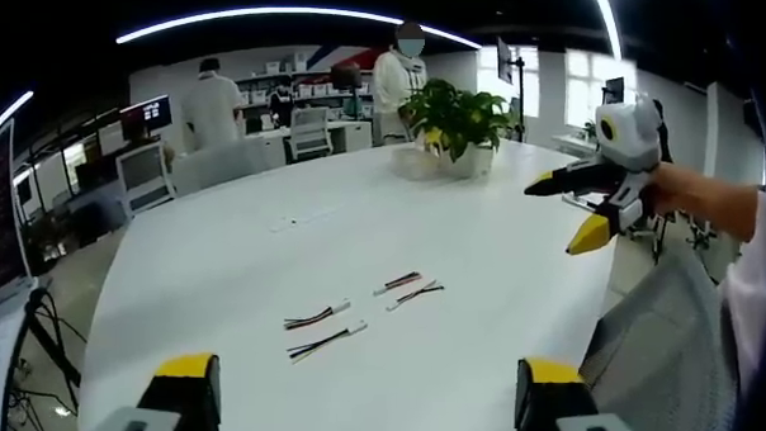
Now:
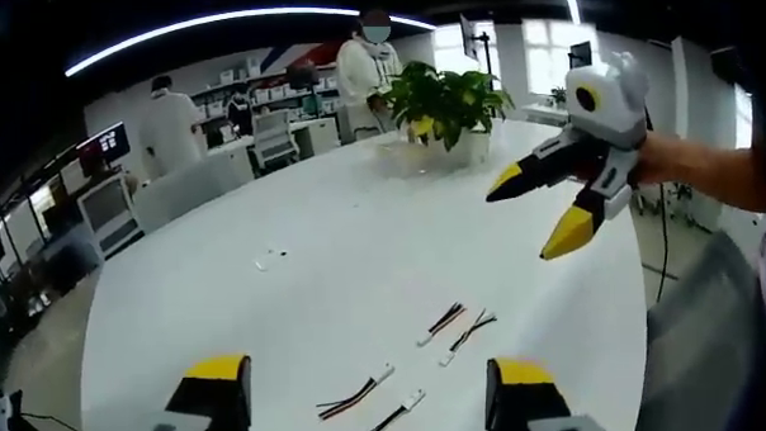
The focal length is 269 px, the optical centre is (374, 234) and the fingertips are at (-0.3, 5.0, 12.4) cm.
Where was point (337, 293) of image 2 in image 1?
[327, 253]
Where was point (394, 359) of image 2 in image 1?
[352, 298]
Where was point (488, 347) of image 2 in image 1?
[429, 306]
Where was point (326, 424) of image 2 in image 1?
[287, 332]
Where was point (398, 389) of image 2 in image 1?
[348, 319]
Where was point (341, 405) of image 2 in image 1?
[303, 322]
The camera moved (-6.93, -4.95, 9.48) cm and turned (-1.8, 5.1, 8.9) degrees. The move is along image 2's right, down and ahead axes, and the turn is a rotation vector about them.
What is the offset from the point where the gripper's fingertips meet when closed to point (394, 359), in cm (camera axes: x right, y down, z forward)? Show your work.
Same point in image 1: (352, 298)
Lens distortion: too large to triangulate
Depth by eye ≈ 26.4 cm
Right of the camera ≈ 2.1 cm
Down from the camera ≈ 13.3 cm
Offset = (right, down, depth) - fingertips = (2.1, 13.3, 26.4) - (-0.3, 5.0, 12.4) = (2.4, 8.3, 14.0) cm
Is that point where the fingertips would close? no
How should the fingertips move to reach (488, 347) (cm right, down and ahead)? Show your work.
Same point in image 1: (429, 306)
Lens distortion: too large to triangulate
Depth by eye ≈ 25.5 cm
Right of the camera ≈ 12.4 cm
Down from the camera ≈ 12.3 cm
Offset = (right, down, depth) - fingertips = (12.4, 12.3, 25.5) - (-0.3, 5.0, 12.4) = (12.7, 7.3, 13.1) cm
Is that point where the fingertips would close? no
